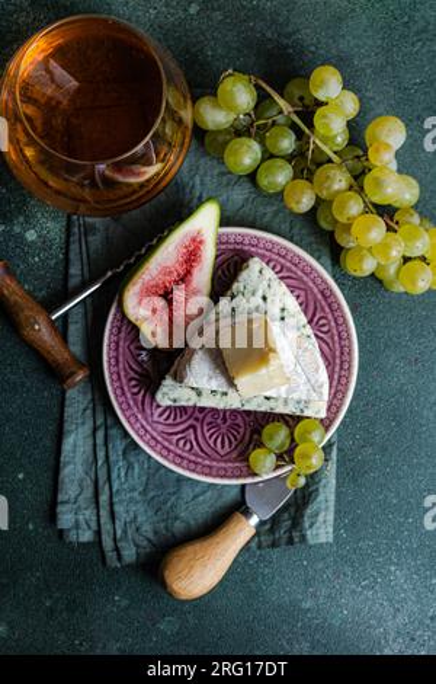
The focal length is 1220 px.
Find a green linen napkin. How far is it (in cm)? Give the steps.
Pixel: (92, 427)
Edges: (150, 558), (194, 141)
Size in the image = sqrt((194 - 150)**2 + (558 - 141)**2) = 419 px
True size ~ 26.4 cm
Distance = focal length * true size / size in the image = 1220 * 26.4 / 419 = 76.9 cm
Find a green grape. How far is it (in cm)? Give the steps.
Pixel: (211, 114)
Edges: (195, 104), (228, 125)
Size in the image = sqrt((228 - 195)**2 + (125 - 104)**2) = 39 px
True size ~ 2.4 cm
Distance = focal length * true size / size in the image = 1220 * 2.4 / 39 = 75.1 cm
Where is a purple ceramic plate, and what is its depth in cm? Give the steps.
Pixel: (214, 427)
Edges: (138, 441), (333, 281)
Size in the image = sqrt((333 - 138)**2 + (441 - 281)**2) = 252 px
True size ~ 15.7 cm
Distance = focal length * true size / size in the image = 1220 * 15.7 / 252 = 76.0 cm
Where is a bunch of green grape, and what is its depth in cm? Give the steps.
Pixel: (282, 450)
Edges: (249, 463), (324, 438)
Size in the image = sqrt((324 - 249)**2 + (463 - 438)**2) = 79 px
True size ~ 4.9 cm
Distance = focal length * true size / size in the image = 1220 * 4.9 / 79 = 75.7 cm
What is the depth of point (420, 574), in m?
0.798
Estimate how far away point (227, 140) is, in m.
0.768
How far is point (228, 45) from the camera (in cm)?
79.2
